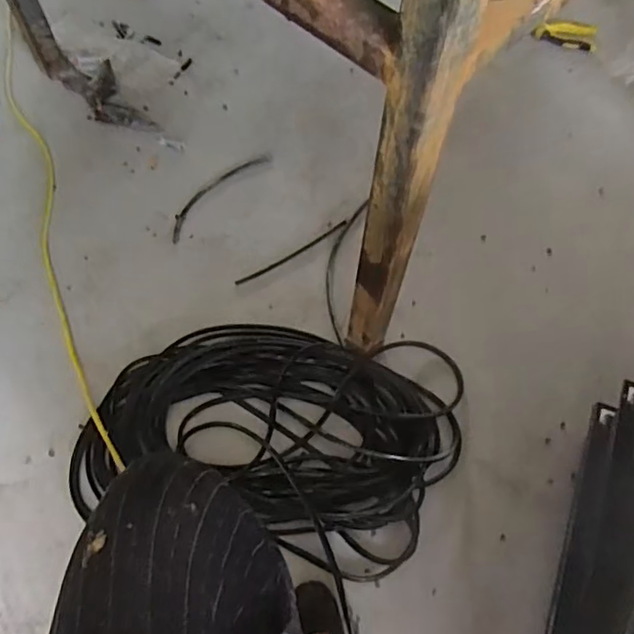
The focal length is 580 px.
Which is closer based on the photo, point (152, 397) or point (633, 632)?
point (633, 632)

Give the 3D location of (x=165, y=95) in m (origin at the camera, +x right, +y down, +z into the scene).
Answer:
(-0.323, -0.472, 1.246)

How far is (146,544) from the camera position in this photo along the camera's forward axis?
1.125 ft

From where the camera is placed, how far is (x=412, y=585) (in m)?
0.81

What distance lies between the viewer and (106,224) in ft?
3.56

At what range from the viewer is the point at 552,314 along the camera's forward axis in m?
1.04

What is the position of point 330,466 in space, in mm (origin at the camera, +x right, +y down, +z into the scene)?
(20, 230, 879)

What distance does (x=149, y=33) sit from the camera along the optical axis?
1.33 m

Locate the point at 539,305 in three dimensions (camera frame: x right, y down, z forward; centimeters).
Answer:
(39.2, -1.9, 104.3)

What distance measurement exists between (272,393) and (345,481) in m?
0.18

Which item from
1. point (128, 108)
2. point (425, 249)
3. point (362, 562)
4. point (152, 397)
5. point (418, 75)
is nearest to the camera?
point (418, 75)

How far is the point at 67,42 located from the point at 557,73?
107.4 cm

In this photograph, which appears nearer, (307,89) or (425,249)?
(425,249)

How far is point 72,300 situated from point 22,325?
0.09 meters

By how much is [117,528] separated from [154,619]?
59mm

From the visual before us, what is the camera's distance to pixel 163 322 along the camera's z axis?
98.5 centimetres

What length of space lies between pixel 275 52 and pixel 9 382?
85.6 cm

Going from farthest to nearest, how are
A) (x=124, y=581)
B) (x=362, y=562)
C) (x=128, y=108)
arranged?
(x=128, y=108)
(x=362, y=562)
(x=124, y=581)

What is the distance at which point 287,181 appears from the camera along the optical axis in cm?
113.8

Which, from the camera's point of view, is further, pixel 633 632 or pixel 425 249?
pixel 425 249

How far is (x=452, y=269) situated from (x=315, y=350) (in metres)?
0.31

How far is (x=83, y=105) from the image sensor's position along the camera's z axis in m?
1.21

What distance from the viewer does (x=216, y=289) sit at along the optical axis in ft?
3.35
